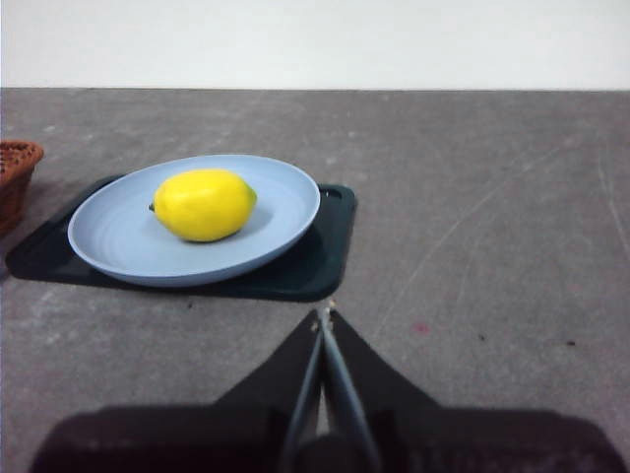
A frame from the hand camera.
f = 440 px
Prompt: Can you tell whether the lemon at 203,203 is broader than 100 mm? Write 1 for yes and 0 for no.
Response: 0

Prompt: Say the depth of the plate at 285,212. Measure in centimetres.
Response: Its depth is about 38.9 cm.

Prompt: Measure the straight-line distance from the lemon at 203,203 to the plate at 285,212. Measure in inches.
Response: It's about 3.2 in.

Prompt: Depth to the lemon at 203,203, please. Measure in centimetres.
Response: Its depth is about 33.1 cm.

